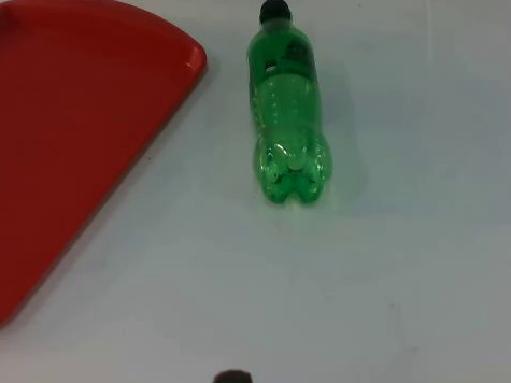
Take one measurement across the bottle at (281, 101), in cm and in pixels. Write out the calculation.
True span ≈ 5.7 cm
Edges: (251, 103), (320, 99)
Apparent span = √((320 - 251)² + (103 - 99)²) = 69 px
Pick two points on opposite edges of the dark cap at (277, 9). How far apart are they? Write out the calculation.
True span ≈ 2.6 cm
Edges: (260, 11), (288, 8)
Apparent span = √((288 - 260)² + (11 - 8)²) = 28 px
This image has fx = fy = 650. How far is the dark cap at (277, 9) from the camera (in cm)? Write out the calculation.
Distance from the camera = focal length · true span / apparent span = 650 · 2.6 / 28 = 60.4 cm
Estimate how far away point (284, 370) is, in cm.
42.0
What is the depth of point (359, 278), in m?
0.46
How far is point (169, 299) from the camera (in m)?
0.46
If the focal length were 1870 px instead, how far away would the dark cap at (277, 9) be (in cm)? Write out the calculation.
Distance from the camera = focal length · true span / apparent span = 1870 · 2.6 / 28 = 173.6 cm
